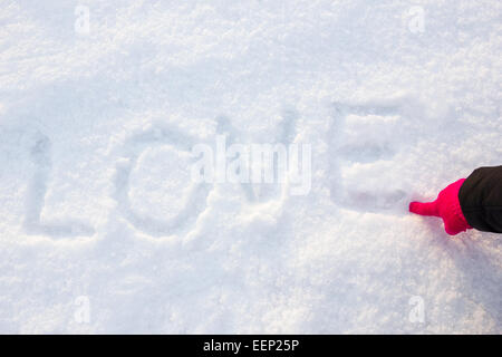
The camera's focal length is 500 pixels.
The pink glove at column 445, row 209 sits 1178 millimetres from the camera.
